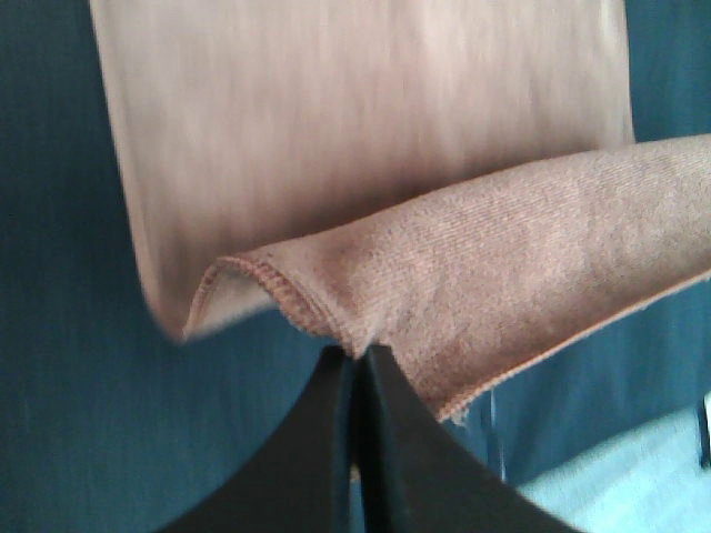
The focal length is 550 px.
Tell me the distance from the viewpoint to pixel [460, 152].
11.2 in
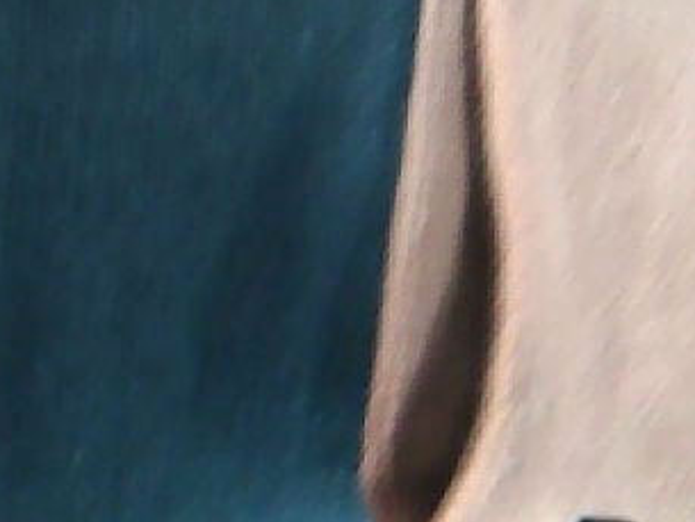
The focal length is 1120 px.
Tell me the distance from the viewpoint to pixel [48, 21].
5.4 in
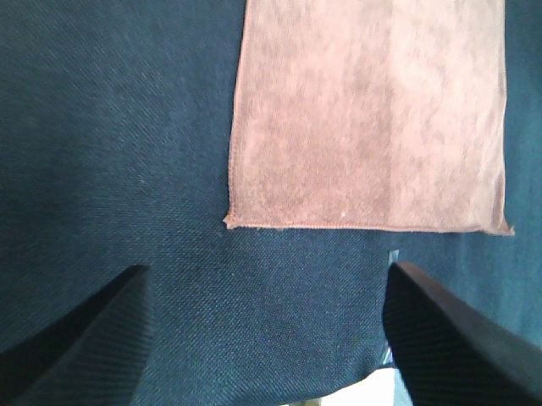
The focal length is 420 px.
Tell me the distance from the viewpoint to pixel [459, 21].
15.7 in
